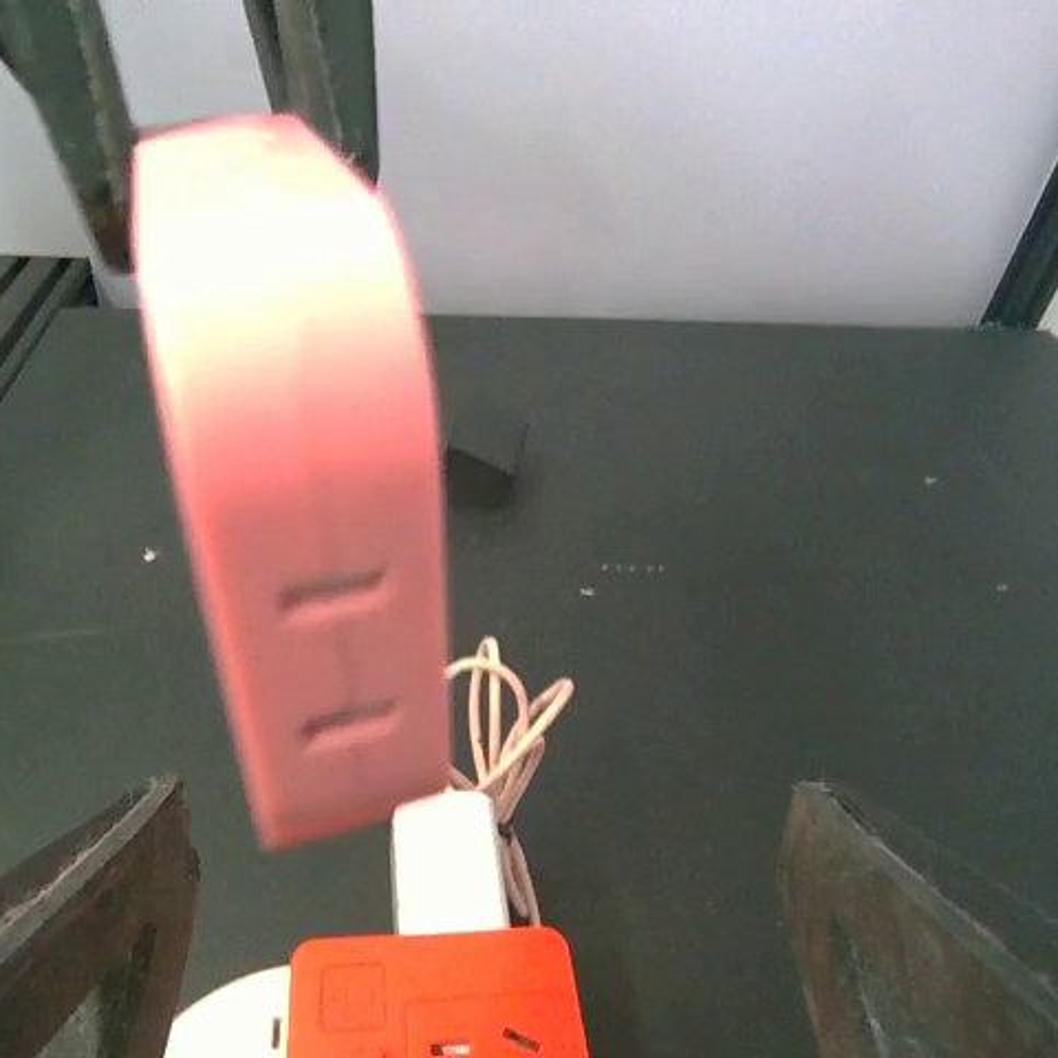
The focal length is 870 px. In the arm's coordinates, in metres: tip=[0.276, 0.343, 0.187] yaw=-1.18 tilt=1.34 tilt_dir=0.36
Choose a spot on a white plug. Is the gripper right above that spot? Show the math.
White plug: at (446, 869)
Spot straight below the gripper: below the image
Error right in the image ≈ 0.001 m
Error up in the image ≈ 0.057 m
Image right, in the arm's axes = (cos(yaw), sin(yaw)) = (cos(-1.18), sin(-1.18)) = (0.381, -0.925)
Image up, in the arm's axes = (-sin(yaw), cos(yaw)) = (0.925, 0.381)
Move = error right × image right + error up × image up = 0.001 × (0.381, -0.925) + 0.057 × (0.925, 0.381) = (0.053, 0.021) m
Goal = tip + move = (0.276, 0.343) + (0.053, 0.021) = (0.329, 0.364) m
Length of the move = √(0.053² + 0.021²) = 0.057 m
Lined up (within 0.02 m)? 0.057 ≥ 0.02, so no
